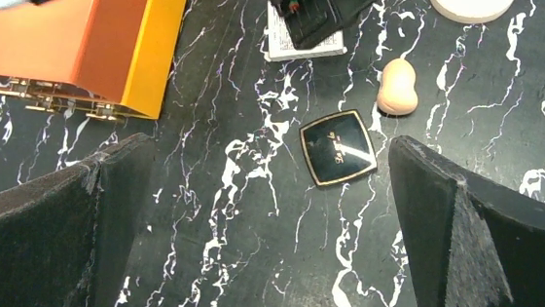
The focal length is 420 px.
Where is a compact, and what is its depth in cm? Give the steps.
Position in the image: (337, 147)
Opposite edges: (326, 116), (347, 179)
Size in the image = √((347 − 326)² + (179 − 116)²) = 66 px
Physical size ≈ 6.5 cm
Distance from the camera = focal length × physical size / size in the image = 420 × 6.5 / 66 = 41.4 cm
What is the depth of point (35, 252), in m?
0.081
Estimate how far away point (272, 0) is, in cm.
33.3
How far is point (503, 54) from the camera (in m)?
0.419
